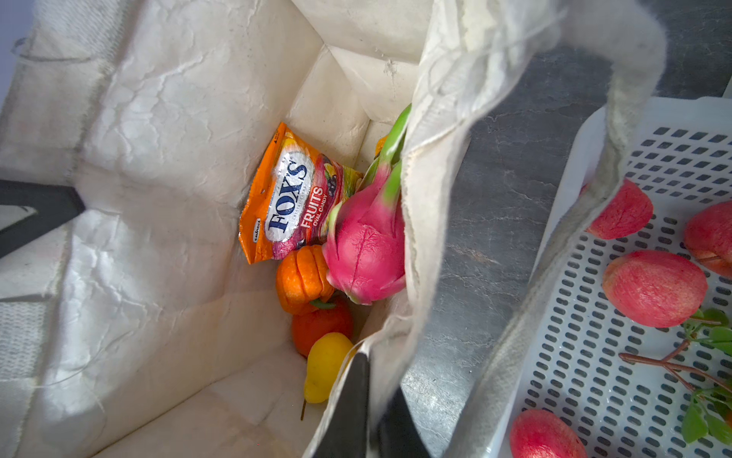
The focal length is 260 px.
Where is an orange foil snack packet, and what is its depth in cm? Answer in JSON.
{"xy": [301, 183], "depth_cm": 26.2}
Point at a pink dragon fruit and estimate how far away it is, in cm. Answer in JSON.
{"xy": [364, 245], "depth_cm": 21.0}
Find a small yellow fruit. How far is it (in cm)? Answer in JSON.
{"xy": [329, 350], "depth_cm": 25.5}
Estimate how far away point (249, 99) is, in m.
0.209
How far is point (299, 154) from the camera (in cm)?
25.7
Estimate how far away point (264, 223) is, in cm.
25.5
